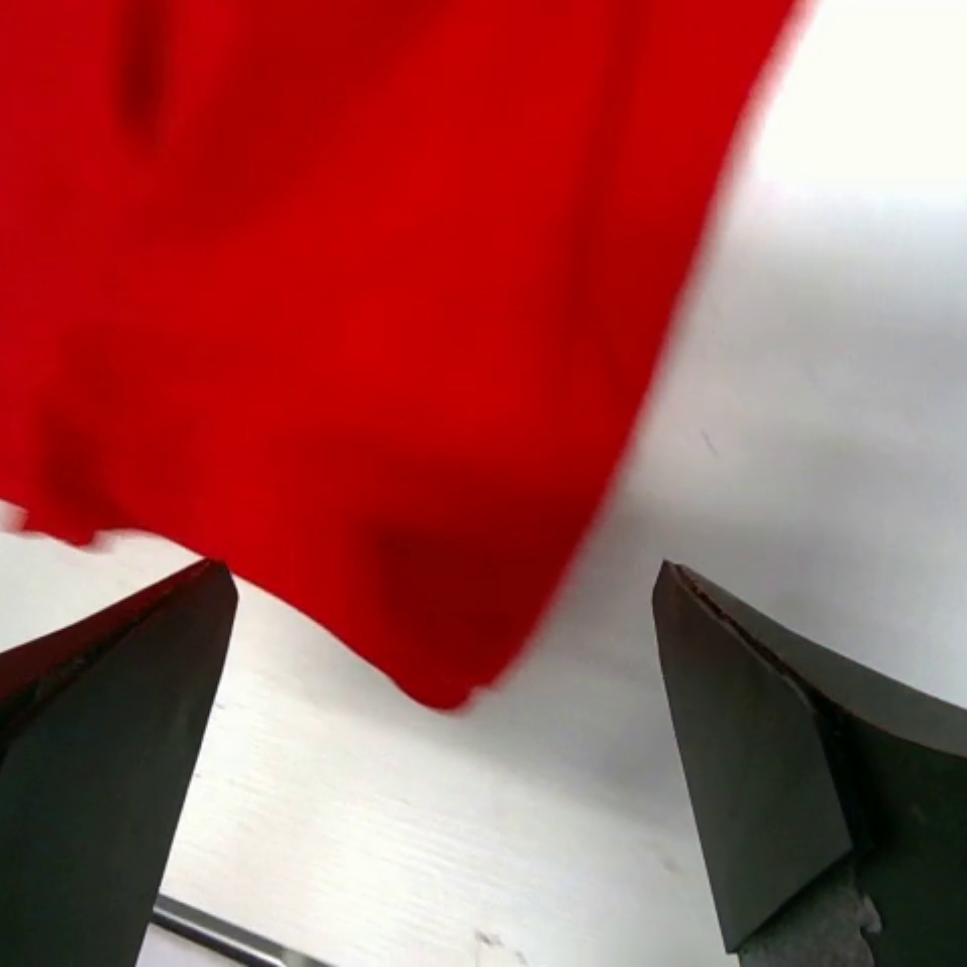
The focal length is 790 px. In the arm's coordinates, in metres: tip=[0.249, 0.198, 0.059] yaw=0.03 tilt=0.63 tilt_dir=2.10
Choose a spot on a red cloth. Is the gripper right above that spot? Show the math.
Red cloth: at (295, 291)
Spot straight below the gripper: (502, 516)
Offset right in the image ≈ -0.051 m
Offset up in the image ≈ 0.049 m
Image right, in the arm's axes = (cos(yaw), sin(yaw)) = (cos(0.03), sin(0.03)) = (1.000, 0.030)
Image up, in the arm's axes = (-sin(yaw), cos(yaw)) = (-0.030, 1.000)
Move = offset right × image right + offset up × image up = -0.051 × (1.000, 0.030) + 0.049 × (-0.030, 1.000) = (-0.052, 0.047) m
New position = tip + move = (0.249, 0.198) + (-0.052, 0.047) = (0.197, 0.245) m
Length of the move = √((-0.052)² + 0.047²) = 0.070 m
Lined up (within 0.02 m)? 0.070 ≥ 0.02, so no
